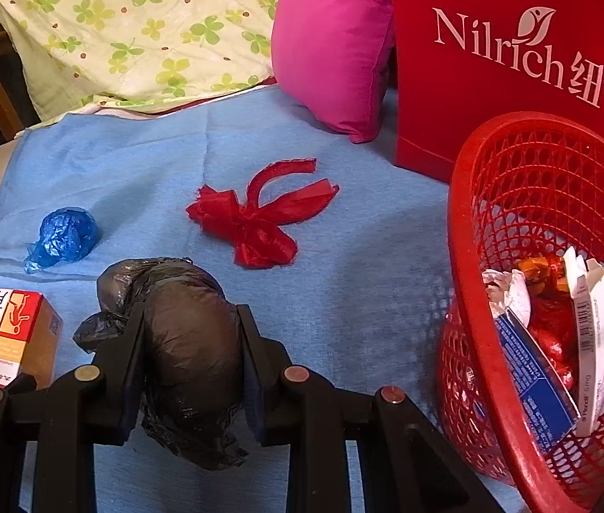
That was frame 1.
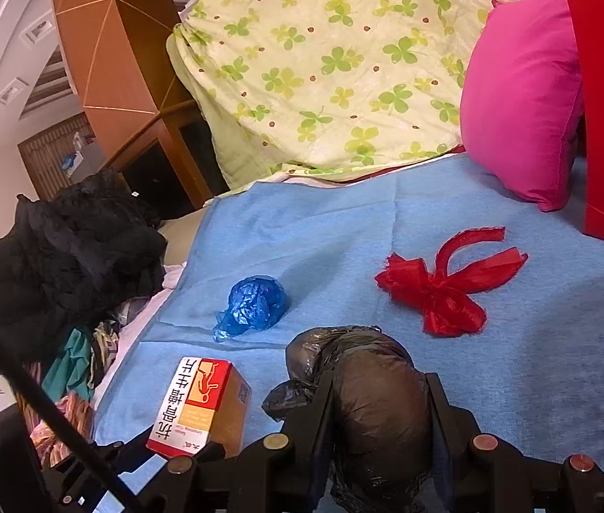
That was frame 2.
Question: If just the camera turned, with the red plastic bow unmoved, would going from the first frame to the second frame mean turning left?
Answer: Yes.

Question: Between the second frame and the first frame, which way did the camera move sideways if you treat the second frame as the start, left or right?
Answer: Right.

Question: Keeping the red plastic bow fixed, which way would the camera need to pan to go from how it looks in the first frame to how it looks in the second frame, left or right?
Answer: Left.

